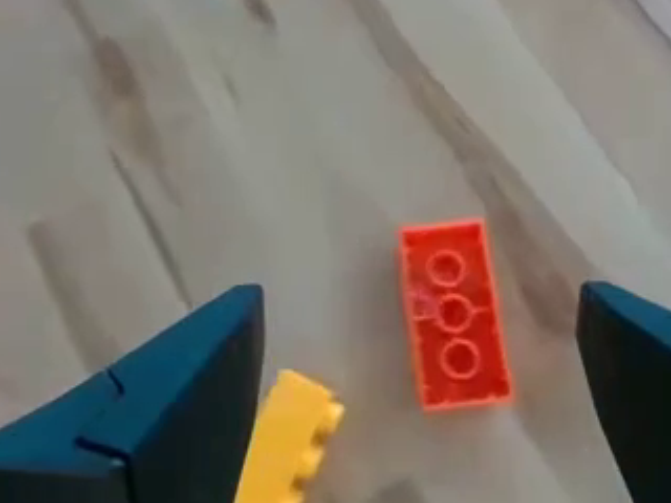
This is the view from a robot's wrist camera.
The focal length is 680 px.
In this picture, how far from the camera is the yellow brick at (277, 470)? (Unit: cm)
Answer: 22.3 centimetres
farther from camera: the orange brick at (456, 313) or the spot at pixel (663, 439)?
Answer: The orange brick at (456, 313)
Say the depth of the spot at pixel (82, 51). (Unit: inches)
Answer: 11.7 inches
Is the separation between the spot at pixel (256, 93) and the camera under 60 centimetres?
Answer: Yep
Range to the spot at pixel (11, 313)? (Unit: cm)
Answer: 27.2 centimetres
